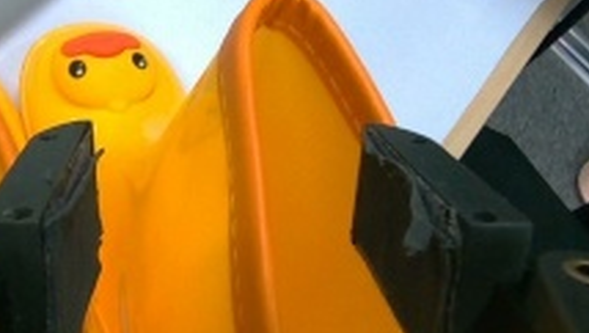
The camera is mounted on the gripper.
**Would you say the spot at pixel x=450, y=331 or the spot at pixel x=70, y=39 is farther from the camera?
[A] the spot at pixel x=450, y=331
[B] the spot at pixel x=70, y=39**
B

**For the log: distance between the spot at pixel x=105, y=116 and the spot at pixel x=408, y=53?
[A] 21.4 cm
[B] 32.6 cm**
A

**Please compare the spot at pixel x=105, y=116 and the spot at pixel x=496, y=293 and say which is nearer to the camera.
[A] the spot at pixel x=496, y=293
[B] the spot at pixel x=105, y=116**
A

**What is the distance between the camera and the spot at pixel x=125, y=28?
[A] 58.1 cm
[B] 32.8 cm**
B

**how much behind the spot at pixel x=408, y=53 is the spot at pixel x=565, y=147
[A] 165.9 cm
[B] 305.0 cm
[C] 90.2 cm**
C

